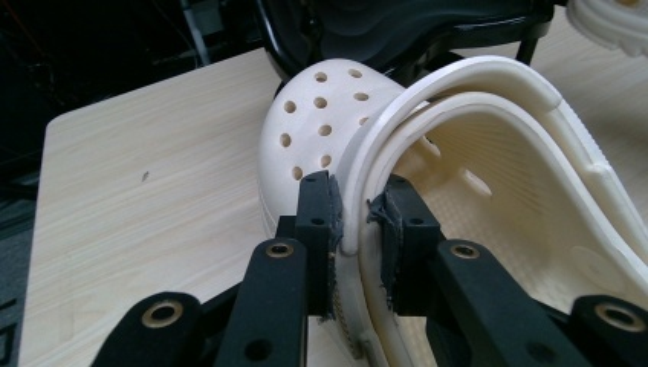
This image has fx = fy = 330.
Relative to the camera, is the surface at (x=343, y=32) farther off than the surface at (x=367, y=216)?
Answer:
yes
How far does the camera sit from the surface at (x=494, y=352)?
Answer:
4.9 centimetres
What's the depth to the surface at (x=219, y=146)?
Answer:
38.8 centimetres
